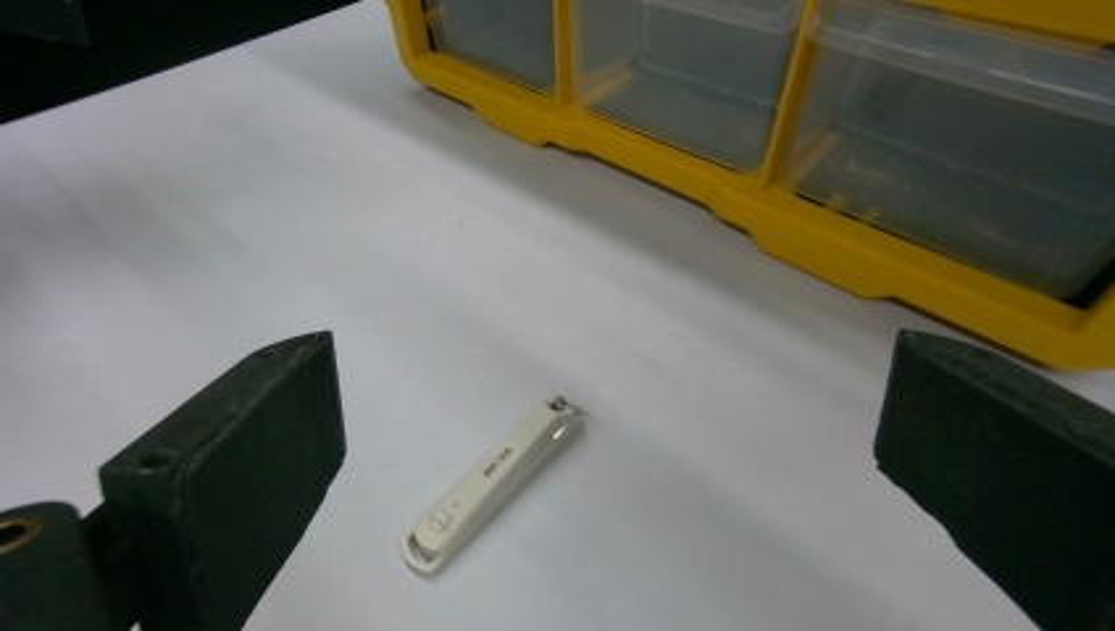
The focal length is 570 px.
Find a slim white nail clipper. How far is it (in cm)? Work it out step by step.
Position in the image: (469, 506)
Opposite edges: (409, 564), (571, 406)
Size in pixels = sqrt((571 - 409)^2 + (564 - 406)^2) = 226 px
Real size: about 6.9 cm
Distance from the camera = focal length * real size / size in pixels = 570 * 6.9 / 226 = 17.4 cm
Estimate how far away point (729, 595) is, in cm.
16.1
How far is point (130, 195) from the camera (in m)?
0.317
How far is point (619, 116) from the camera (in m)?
0.292
